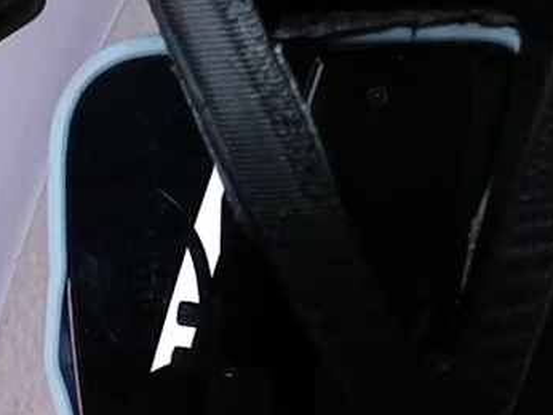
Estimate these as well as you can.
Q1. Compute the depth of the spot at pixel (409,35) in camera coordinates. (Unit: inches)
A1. 2.6 inches

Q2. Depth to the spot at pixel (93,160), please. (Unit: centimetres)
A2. 7.4 centimetres

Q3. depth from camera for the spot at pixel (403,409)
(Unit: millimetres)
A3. 62 millimetres

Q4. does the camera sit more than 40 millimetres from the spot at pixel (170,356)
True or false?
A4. true

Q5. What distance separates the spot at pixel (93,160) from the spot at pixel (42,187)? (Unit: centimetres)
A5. 61.4 centimetres

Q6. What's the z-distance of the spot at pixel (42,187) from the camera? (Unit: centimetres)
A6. 63.4 centimetres

